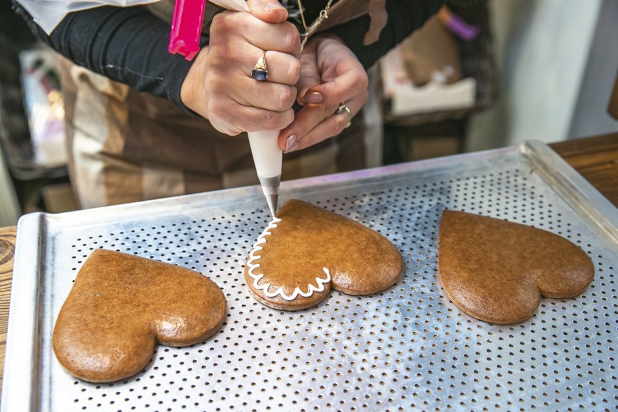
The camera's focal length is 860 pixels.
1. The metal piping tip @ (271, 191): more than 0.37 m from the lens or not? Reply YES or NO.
YES
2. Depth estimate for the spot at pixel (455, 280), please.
about 0.676 m
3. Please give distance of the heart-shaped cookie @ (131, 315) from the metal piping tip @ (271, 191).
about 0.159 m
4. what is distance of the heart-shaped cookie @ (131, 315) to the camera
about 0.639 m
